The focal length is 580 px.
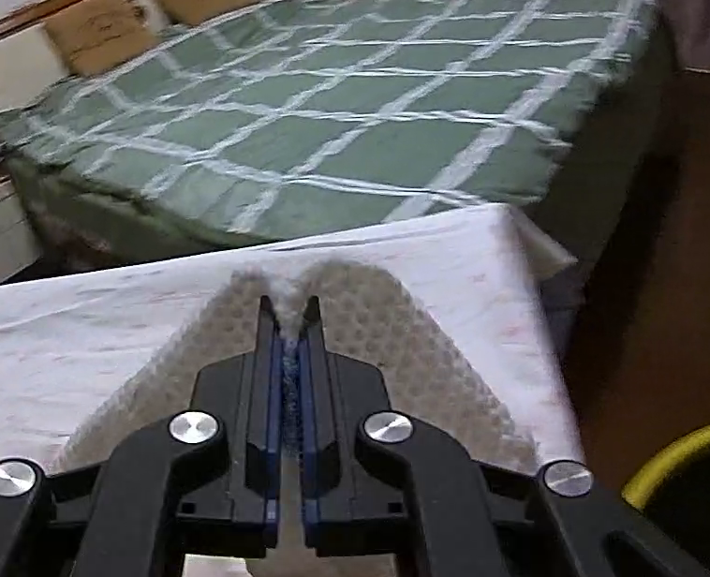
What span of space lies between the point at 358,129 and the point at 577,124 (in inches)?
19.29

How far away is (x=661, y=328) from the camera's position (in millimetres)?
1413

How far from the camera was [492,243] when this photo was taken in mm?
498

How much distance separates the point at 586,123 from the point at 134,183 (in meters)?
1.08

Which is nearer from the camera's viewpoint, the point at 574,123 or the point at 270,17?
the point at 574,123

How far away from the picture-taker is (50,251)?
2.08 meters

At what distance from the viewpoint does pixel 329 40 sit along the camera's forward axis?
1980 mm

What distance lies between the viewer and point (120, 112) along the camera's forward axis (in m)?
1.86

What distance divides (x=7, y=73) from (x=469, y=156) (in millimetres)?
2078

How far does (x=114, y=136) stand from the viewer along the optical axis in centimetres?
164.9

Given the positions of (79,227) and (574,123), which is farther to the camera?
(79,227)

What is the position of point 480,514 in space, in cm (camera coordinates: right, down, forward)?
(1.6, 3.0, 7.0)

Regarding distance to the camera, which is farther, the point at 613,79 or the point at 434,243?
the point at 613,79

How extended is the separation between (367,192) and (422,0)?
5.141ft

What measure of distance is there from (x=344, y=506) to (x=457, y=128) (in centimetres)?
111.0

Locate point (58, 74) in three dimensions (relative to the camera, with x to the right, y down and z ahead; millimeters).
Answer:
(-1313, -915, 2178)

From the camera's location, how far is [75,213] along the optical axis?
1.59 m

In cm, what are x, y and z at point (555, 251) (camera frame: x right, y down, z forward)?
(21.6, -3.3, 59.4)

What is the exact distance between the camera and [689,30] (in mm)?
2321

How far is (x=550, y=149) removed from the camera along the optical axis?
3.348ft

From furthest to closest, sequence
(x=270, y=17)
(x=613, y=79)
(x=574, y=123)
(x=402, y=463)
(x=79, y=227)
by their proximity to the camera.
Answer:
(x=270, y=17)
(x=79, y=227)
(x=613, y=79)
(x=574, y=123)
(x=402, y=463)

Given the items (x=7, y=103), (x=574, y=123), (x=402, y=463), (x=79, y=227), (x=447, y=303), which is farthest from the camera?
(x=7, y=103)

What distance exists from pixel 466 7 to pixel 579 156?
1.10 m
